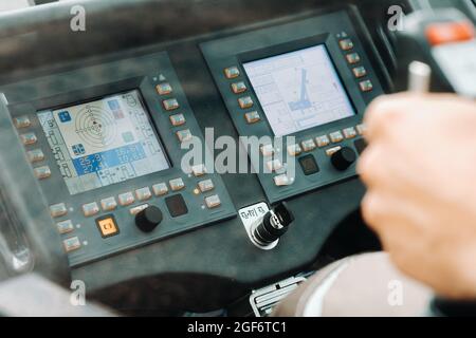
**Tell me how wide the right display screen at (299, 90) is. Give it in m. Reply in plain English.**
I'd estimate 0.105 meters.

**0.23 meters wide hole, the screen with diagram display at (103, 142) pass or not**
Yep

**What's the distance between the screen with diagram display at (103, 142) and the right display screen at (299, 90)? Give it in m. Reply in plain English.**
0.237 meters

